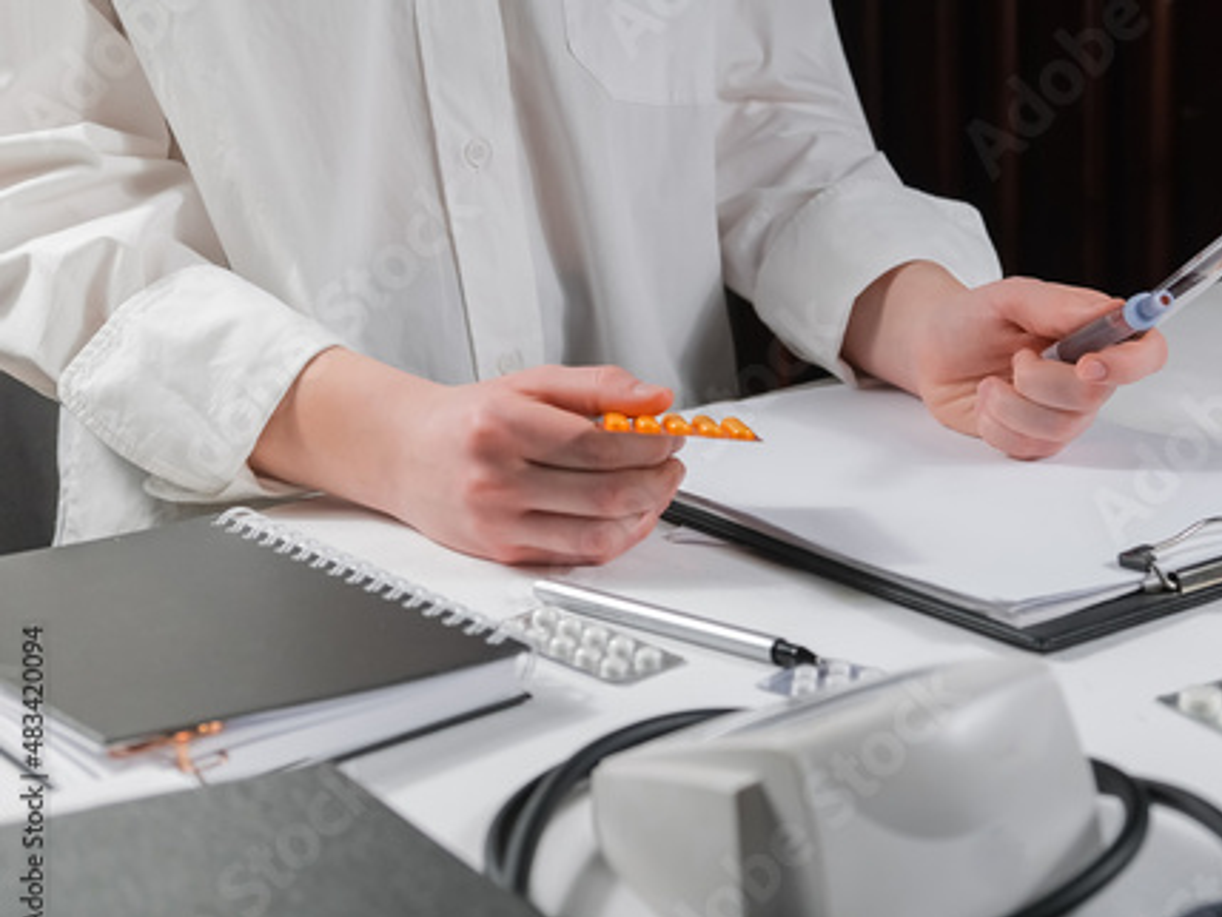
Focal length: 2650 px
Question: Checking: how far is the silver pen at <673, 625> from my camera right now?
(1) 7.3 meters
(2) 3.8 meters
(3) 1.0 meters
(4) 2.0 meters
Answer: 3

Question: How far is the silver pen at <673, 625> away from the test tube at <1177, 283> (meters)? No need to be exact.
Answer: 0.3 meters

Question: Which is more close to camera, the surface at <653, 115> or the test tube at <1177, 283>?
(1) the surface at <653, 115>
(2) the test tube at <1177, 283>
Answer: 2

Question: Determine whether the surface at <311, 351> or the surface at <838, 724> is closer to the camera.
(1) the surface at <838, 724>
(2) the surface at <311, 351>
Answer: 1

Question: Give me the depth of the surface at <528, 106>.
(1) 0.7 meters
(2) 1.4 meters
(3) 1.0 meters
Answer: 2

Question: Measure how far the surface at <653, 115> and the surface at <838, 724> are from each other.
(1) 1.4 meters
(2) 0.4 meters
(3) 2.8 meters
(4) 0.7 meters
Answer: 4

